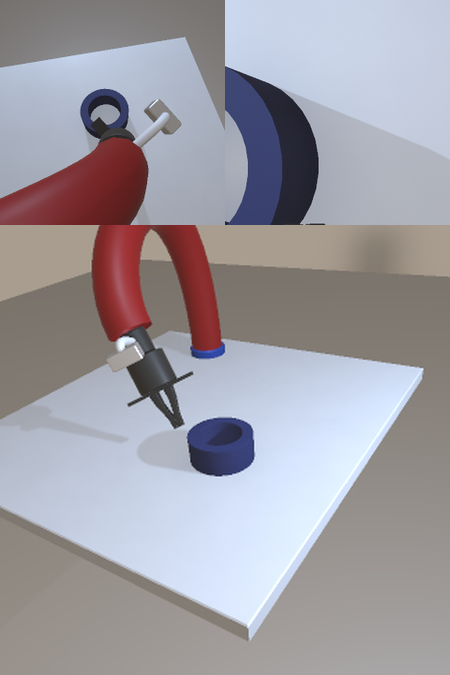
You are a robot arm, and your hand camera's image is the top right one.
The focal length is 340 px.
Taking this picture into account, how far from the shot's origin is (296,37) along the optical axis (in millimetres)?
210

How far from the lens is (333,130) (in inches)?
7.75

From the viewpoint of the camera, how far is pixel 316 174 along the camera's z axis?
19.4 centimetres

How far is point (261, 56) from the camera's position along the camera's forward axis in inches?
8.51

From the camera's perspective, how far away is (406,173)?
0.182m

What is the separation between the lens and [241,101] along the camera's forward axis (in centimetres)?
16.2

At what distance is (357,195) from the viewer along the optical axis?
0.189 metres
